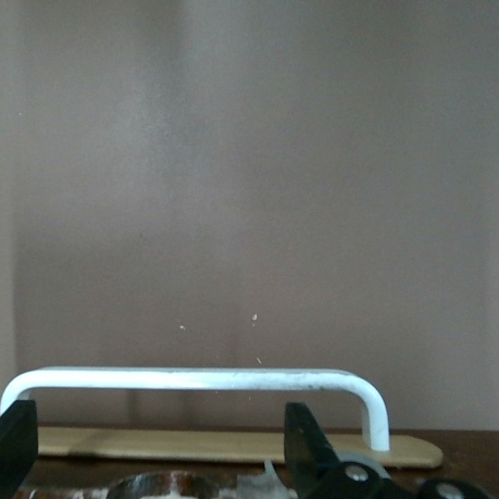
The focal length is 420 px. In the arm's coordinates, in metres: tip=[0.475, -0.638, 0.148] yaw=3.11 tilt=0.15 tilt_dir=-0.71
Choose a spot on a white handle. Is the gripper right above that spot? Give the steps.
White handle: at (375, 415)
Where the gripper would land: (199, 349)
Error right in the picture ≈ 0.088 m
Error up in the picture ≈ -0.003 m
Picture right, in the arm's axes = (cos(yaw), sin(yaw)) = (cos(3.11), sin(3.11)) = (-1.000, 0.032)
Picture up, in the arm's axes = (-sin(yaw), cos(yaw)) = (-0.032, -1.000)
Move = error right × picture right + error up × picture up = 0.088 × (-1.000, 0.032) + (-0.003) × (-0.032, -1.000) = (-0.088, 0.006) m
Target = tip + move = (0.475, -0.638) + (-0.088, 0.006) = (0.387, -0.632) m
Length of the move = √((-0.088)² + 0.006²) = 0.088 m
Lined up (within 0.02 m)? 0.088 ≥ 0.02, so no
